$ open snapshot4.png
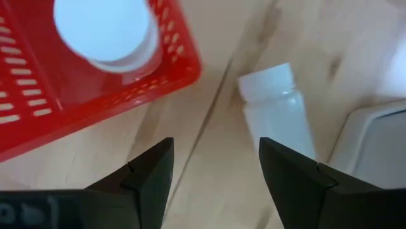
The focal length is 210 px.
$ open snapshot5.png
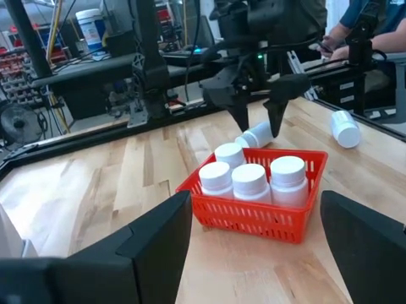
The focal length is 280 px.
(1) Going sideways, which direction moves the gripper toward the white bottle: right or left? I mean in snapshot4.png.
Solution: right
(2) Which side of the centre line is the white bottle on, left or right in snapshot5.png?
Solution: right
